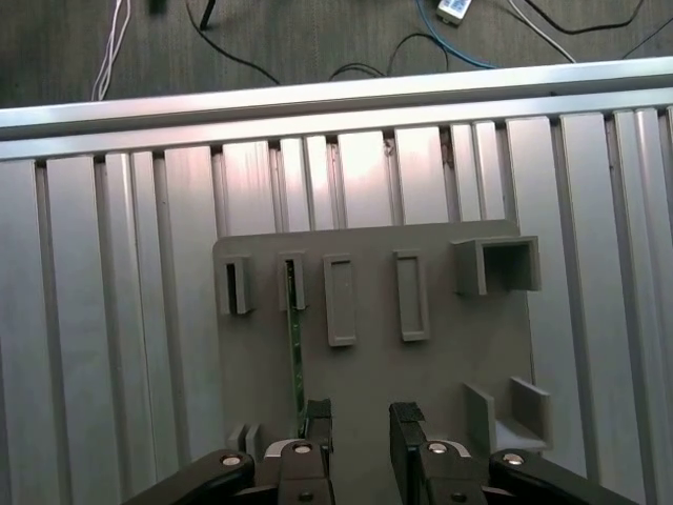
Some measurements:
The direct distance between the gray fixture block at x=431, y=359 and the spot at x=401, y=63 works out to 104.6 cm.
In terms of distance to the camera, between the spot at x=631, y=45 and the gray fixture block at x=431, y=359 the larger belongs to the spot at x=631, y=45.
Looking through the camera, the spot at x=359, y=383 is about 27.5 cm away.
